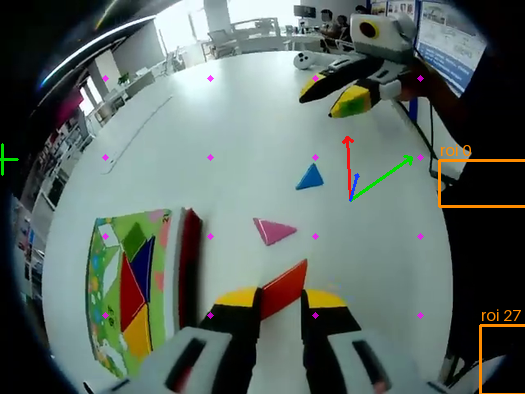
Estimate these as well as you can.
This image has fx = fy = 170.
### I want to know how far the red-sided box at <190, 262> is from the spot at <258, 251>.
Going straight from the red-sided box at <190, 262> to the spot at <258, 251> covers 6.4 cm.

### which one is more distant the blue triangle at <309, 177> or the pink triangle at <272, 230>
Of the pair the blue triangle at <309, 177> and the pink triangle at <272, 230>, the one farther out is the blue triangle.

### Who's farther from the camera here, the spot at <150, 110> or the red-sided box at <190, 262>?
Of the spot at <150, 110> and the red-sided box at <190, 262>, the more remote from the camera is the spot at <150, 110>.

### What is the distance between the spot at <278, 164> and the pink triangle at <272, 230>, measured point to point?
The spot at <278, 164> and the pink triangle at <272, 230> are 7.7 cm apart.

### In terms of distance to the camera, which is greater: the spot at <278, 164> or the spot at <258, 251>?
Of the spot at <278, 164> and the spot at <258, 251>, the one with the larger depth is the spot at <278, 164>.

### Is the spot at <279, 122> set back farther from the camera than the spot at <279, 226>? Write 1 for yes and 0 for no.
1

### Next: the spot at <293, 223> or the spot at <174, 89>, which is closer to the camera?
The spot at <293, 223> and the spot at <174, 89> differ in depth, and the closer of them is the spot at <293, 223>.

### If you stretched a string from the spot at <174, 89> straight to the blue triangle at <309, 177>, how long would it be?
Taking depth into account, the spot at <174, 89> and the blue triangle at <309, 177> are 57.5 cm apart.

